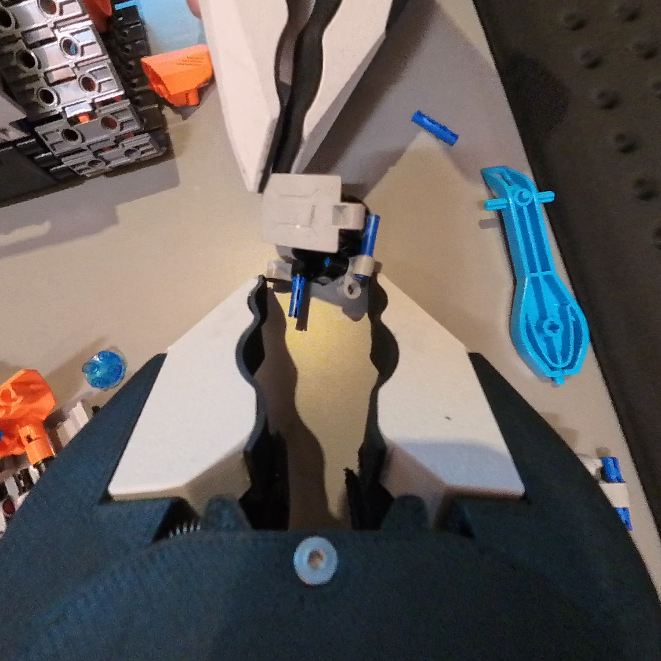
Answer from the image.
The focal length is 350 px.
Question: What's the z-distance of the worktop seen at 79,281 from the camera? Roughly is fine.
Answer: That's 16 cm.

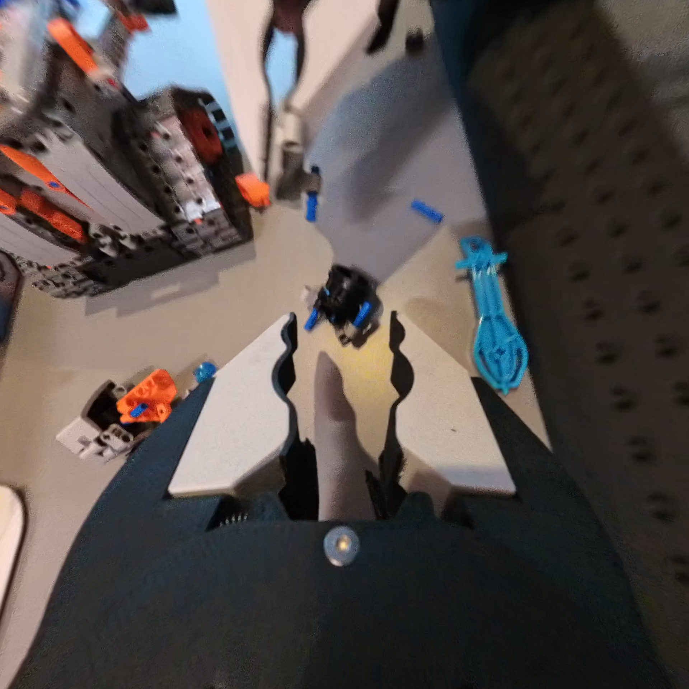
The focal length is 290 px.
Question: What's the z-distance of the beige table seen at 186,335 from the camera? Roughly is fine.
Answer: That's 21 cm.

